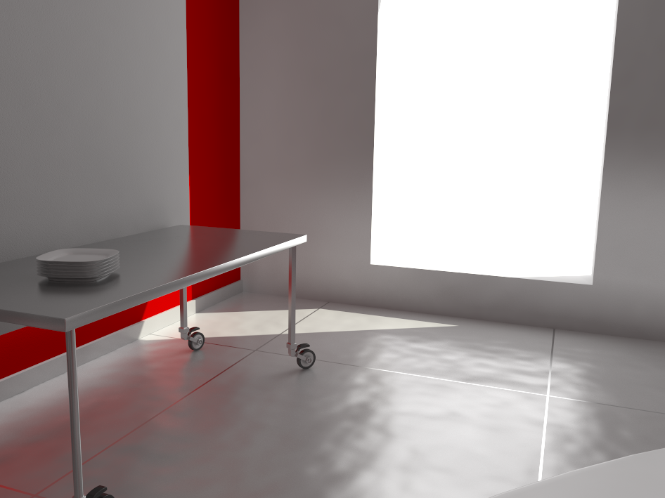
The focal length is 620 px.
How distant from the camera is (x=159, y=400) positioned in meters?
2.72

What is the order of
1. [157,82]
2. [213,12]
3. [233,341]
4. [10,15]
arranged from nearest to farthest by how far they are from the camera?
[10,15], [157,82], [233,341], [213,12]

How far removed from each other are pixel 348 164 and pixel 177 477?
2541 mm

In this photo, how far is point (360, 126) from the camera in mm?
4112

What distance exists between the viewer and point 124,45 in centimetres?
280

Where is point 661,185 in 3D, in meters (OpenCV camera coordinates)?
(1.87, -0.36, 3.54)

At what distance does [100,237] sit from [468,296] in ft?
7.63

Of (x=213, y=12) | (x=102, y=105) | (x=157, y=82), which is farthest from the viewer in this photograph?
(x=213, y=12)

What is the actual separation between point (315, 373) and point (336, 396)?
0.96 ft

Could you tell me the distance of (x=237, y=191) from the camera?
447 cm

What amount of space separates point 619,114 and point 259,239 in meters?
2.23

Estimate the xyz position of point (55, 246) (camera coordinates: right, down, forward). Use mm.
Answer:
(-1119, -12, 2521)

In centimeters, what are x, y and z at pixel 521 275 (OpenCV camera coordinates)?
(120, 17, 397)

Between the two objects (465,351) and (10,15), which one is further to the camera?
(465,351)

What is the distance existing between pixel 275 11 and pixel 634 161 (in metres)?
2.46

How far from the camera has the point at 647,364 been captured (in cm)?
328

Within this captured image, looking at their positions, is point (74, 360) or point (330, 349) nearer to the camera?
point (74, 360)

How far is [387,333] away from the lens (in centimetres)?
371

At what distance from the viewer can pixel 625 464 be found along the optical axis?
0.53m

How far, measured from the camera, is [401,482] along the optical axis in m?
2.12

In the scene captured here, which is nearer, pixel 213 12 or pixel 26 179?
pixel 26 179

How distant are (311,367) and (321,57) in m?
2.11

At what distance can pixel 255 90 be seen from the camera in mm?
4341
